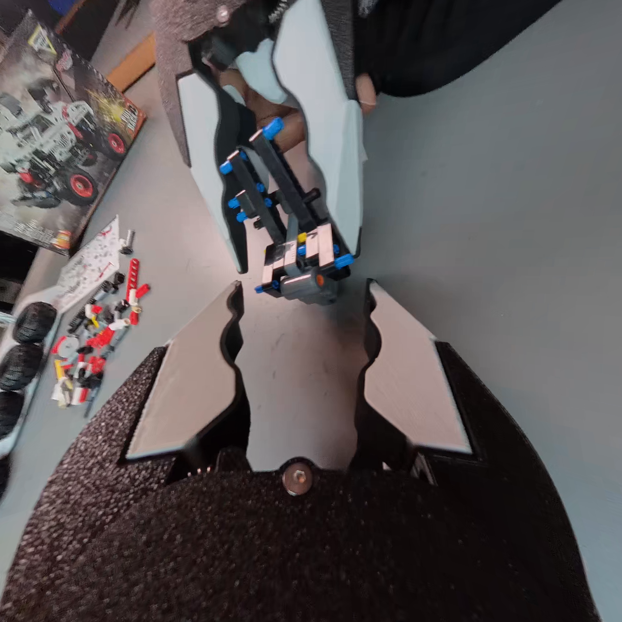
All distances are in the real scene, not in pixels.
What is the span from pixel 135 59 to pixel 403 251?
26.69 inches

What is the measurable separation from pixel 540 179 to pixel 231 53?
0.549ft

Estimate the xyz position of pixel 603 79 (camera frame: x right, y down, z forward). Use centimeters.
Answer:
(14.7, -11.6, 13.1)

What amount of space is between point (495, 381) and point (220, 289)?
0.196m

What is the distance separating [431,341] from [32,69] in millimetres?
554

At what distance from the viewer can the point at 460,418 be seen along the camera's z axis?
68 mm

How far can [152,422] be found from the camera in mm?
66

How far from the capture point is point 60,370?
0.968ft

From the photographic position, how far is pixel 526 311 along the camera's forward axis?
0.389ft

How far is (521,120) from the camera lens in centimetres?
14.5

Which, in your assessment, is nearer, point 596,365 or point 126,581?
point 126,581

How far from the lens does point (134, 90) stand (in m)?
0.514

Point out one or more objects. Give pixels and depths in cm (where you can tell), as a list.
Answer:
- instruction booklet (91, 269): 34.9 cm
- assembly (289, 208)
- lego box (67, 134): 36.4 cm

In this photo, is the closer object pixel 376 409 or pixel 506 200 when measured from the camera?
pixel 376 409

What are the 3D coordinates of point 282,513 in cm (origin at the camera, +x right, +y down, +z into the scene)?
(-0.5, 3.6, 4.7)

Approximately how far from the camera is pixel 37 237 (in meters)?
0.368

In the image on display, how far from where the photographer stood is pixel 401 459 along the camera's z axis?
68mm

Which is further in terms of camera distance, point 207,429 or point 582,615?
point 207,429
